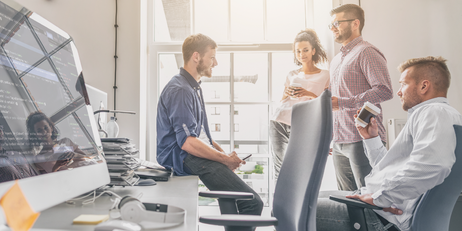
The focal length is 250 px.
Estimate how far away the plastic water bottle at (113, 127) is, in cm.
146.0
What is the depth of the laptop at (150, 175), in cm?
115.7
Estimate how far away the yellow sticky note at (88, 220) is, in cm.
49.4
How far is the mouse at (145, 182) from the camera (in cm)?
101.8
